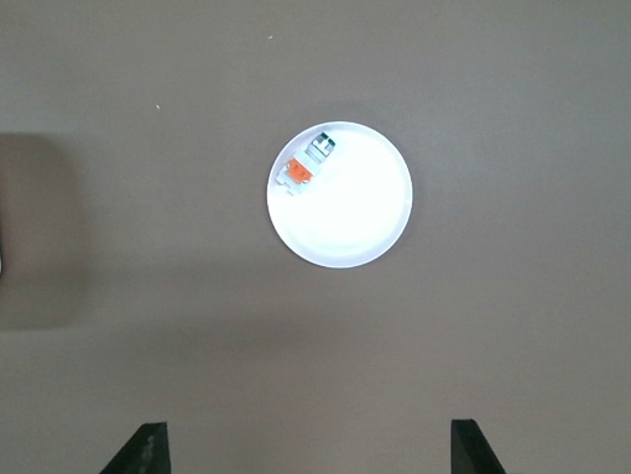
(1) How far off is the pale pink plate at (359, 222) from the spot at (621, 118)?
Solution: Approximately 36.8 centimetres.
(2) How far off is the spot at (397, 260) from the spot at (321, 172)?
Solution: Approximately 15.3 centimetres.
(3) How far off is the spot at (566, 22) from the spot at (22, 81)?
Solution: Approximately 69.3 centimetres.
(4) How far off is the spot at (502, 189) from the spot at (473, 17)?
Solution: Approximately 22.0 centimetres.
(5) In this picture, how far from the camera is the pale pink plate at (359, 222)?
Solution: Roughly 62.6 centimetres.
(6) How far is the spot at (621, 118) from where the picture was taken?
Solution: 60.4 centimetres from the camera.
